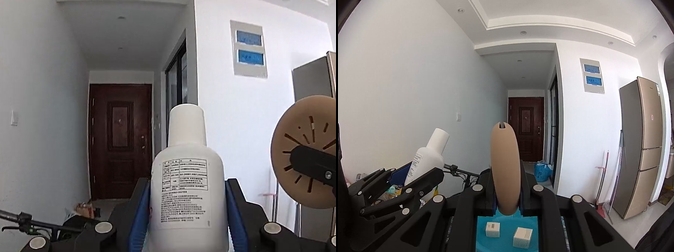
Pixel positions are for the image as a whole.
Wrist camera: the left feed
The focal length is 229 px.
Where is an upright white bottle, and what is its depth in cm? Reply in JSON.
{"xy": [187, 208], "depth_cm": 9.2}
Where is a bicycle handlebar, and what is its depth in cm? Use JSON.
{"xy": [24, 222], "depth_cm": 62.4}
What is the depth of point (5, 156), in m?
1.13
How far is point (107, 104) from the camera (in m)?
4.32
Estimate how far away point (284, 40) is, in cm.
214.6
